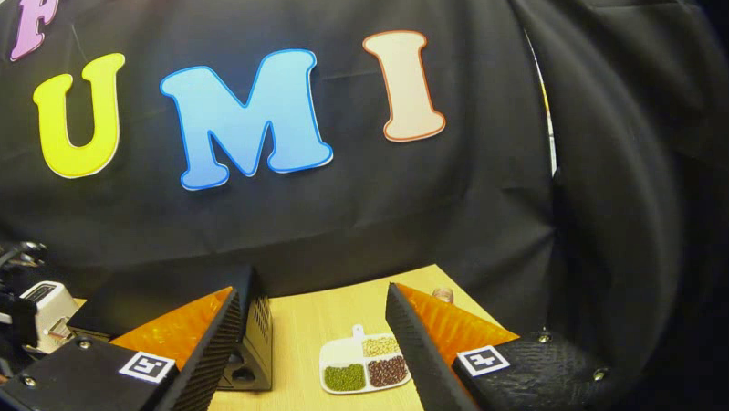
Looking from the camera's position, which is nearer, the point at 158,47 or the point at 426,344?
the point at 426,344

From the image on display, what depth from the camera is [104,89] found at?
0.419 meters

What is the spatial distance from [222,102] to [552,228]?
97.9cm

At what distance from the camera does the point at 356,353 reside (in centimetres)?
48.2

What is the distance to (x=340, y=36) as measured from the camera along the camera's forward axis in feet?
1.825

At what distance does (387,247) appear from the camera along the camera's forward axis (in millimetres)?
731

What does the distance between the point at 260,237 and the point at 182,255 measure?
0.678ft

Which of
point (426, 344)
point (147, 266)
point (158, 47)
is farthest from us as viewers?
point (147, 266)

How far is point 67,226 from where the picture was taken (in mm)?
455

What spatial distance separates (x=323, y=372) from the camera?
1.449 ft

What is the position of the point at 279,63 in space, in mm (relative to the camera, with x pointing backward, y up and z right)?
(-536, 341, -171)

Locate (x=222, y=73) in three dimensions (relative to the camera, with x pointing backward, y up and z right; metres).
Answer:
(-0.507, 0.315, -0.293)

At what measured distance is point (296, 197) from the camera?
634 mm

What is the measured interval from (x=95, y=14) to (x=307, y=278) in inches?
38.18

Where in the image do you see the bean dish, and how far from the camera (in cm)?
[367, 368], 44.5 cm

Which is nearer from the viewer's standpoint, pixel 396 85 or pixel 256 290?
pixel 256 290

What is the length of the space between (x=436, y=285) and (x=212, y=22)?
880 mm

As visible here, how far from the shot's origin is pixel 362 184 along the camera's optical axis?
66.7 centimetres
